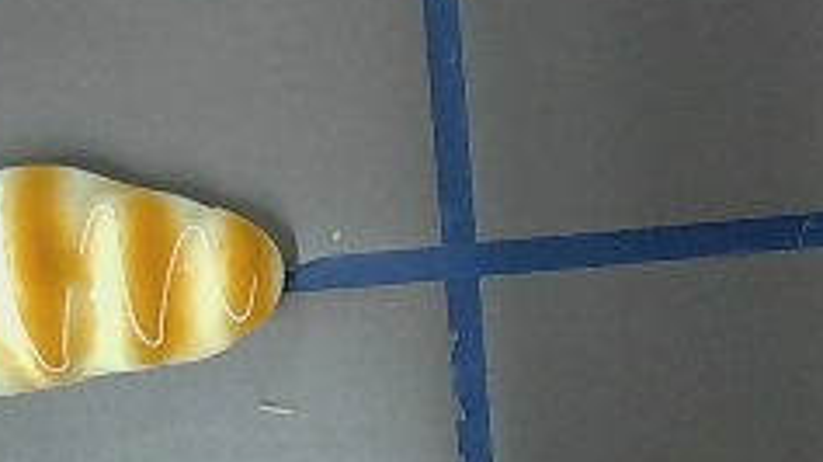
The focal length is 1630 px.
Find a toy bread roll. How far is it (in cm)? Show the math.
Position in the image: (32, 279)
Opposite edges: (13, 167), (54, 382)
Apparent size = √((54 − 13)² + (382 − 167)²) = 219 px
Physical size ≈ 6.0 cm
Distance from the camera = focal length × physical size ÷ apparent size = 1630 × 6.0 ÷ 219 = 44.7 cm
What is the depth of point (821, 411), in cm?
47.5
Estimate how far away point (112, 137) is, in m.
0.467
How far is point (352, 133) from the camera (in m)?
0.465
